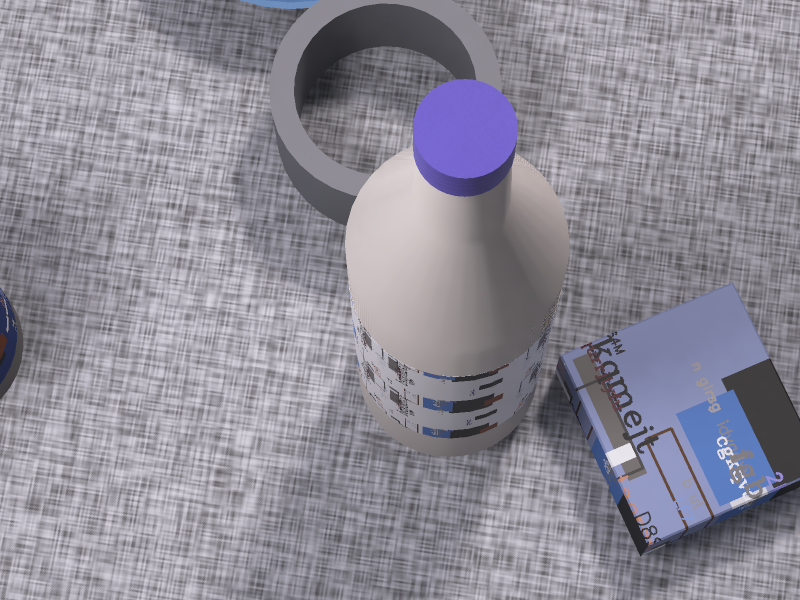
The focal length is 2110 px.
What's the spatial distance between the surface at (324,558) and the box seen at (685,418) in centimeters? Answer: 15.9
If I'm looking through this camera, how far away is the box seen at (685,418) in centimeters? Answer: 85.4
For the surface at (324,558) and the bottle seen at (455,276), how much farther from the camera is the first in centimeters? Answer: 20.0
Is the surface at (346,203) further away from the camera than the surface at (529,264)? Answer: yes
